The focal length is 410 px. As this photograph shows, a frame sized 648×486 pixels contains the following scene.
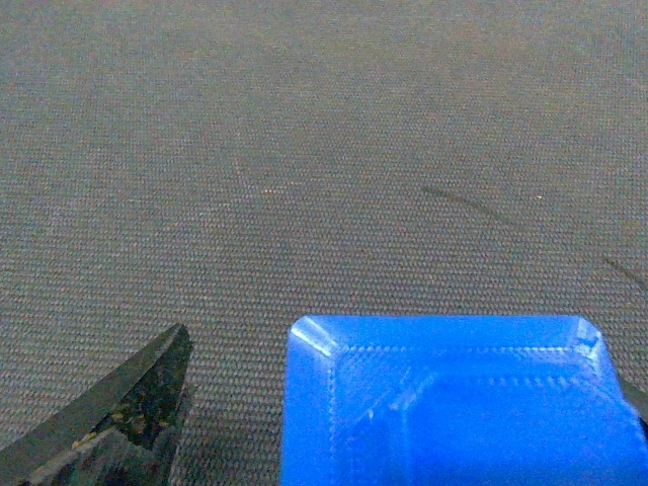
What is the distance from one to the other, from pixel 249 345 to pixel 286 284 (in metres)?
0.024

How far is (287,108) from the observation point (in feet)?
0.614

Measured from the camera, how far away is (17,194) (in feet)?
0.521

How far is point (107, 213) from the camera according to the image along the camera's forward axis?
0.504 feet

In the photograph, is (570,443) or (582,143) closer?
(570,443)

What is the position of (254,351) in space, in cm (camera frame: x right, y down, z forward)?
(-2.4, 3.0, 12.4)

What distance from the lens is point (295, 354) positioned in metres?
0.065

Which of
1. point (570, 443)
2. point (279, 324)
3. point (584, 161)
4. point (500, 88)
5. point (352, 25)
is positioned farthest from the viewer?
point (352, 25)

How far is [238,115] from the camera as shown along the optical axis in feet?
0.605

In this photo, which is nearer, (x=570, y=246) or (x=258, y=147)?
(x=570, y=246)

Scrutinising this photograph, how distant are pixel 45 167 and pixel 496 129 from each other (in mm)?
192

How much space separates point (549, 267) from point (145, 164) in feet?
0.523

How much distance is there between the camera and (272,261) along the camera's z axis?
0.142 m

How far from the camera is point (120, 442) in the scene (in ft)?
0.226

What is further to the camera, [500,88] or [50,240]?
[500,88]

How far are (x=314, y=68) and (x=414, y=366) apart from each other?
18.3 centimetres

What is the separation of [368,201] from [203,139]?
3.07 inches

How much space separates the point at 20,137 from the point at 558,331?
0.704ft

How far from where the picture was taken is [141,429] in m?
0.075

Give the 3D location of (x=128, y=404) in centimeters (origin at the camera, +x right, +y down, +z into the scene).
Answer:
(-3.6, 2.7, 7.2)

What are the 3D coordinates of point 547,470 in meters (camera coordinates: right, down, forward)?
(0.027, 0.028, 0.052)

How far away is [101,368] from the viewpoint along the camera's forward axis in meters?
0.121

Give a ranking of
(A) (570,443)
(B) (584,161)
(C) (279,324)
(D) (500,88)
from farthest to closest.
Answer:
(D) (500,88) → (B) (584,161) → (C) (279,324) → (A) (570,443)
